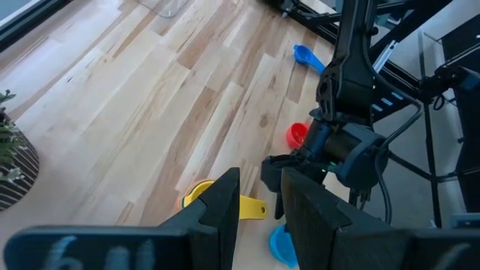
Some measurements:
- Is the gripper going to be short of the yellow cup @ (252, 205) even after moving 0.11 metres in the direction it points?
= Yes.
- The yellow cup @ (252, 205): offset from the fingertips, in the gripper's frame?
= Right: 0.007 metres, then down: 0.188 metres, then forward: 0.241 metres.
